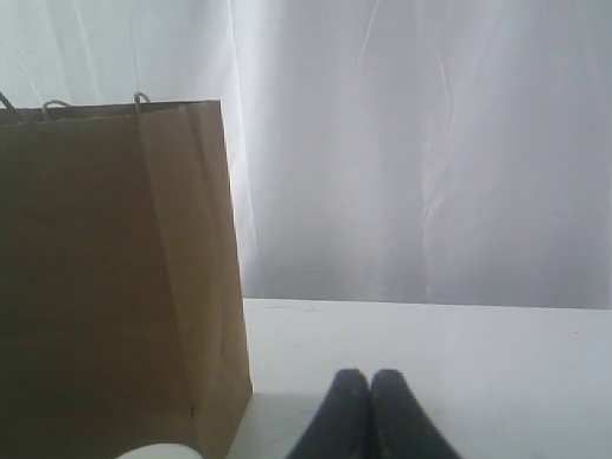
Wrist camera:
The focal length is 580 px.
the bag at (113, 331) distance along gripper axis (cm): 24
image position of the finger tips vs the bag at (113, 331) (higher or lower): lower
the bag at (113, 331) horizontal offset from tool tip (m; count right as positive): -0.16
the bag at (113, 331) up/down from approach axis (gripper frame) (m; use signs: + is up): -0.10
